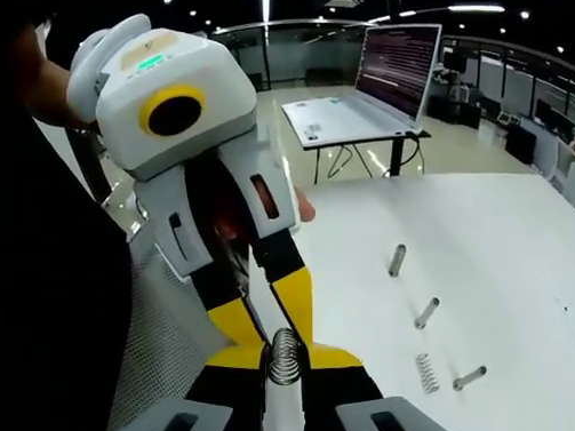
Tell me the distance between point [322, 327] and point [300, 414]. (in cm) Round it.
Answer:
12 cm
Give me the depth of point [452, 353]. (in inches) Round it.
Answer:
9 in
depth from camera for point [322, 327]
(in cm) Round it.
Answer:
28 cm
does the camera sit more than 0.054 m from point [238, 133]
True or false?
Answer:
true
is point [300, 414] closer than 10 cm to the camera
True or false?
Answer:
false
